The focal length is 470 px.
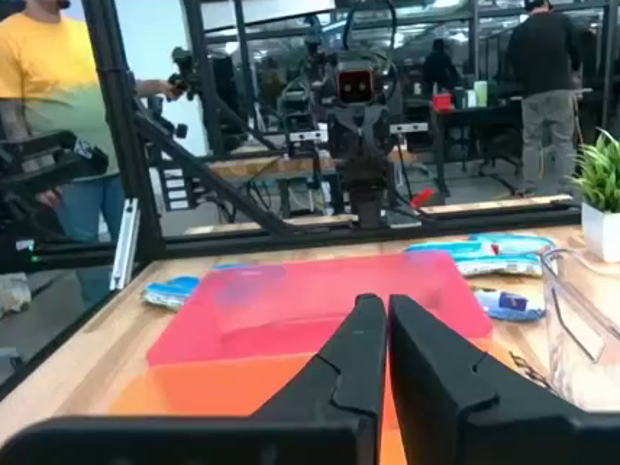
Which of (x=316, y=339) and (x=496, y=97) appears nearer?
(x=316, y=339)

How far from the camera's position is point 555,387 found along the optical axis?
0.360m

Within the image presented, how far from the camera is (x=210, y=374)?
330mm

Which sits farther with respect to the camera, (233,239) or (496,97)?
(496,97)

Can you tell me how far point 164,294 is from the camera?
0.602m

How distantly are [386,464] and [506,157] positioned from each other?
4.766 m

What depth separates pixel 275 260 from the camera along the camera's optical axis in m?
0.734

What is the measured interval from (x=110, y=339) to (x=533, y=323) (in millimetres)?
458

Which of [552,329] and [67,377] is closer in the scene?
[552,329]

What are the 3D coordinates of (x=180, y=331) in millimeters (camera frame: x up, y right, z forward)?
(-83, -108, 406)

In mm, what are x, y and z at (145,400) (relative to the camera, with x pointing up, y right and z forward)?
(-112, -109, 322)

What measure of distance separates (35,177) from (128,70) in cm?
24.3

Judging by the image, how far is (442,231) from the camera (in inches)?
29.51

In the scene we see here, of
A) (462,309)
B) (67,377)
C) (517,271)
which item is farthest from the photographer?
(517,271)

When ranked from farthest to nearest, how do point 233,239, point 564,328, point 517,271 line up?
point 233,239, point 517,271, point 564,328

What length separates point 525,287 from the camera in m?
0.539

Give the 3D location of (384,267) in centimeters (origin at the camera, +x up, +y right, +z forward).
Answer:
(-3.7, 8.0, 50.0)

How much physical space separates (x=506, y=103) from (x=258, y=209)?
161.84 inches

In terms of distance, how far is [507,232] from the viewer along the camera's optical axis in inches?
29.09

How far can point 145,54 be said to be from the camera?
11.070 feet

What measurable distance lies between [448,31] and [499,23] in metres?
0.448

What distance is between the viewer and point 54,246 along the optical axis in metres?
0.861

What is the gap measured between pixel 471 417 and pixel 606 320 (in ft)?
1.504
